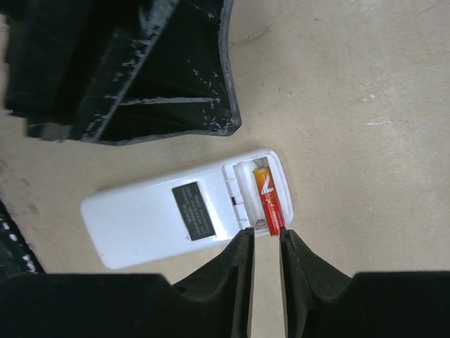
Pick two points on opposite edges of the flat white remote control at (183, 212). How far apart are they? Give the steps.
Actual size ≈ 13.4 cm
Opposite edges: (91, 237), (288, 184)
Size in pixels = √((288 - 91)² + (237 - 184)²) = 204 px
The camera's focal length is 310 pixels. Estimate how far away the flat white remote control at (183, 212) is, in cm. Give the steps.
Distance = focal length × actual size / size in pixels = 310 × 13.4 / 204 = 20.4 cm
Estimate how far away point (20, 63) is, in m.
0.078
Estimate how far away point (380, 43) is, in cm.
18.5
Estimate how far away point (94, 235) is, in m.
0.199
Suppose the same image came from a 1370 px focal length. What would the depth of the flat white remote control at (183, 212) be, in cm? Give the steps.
Distance = focal length × actual size / size in pixels = 1370 × 13.4 / 204 = 90.0 cm
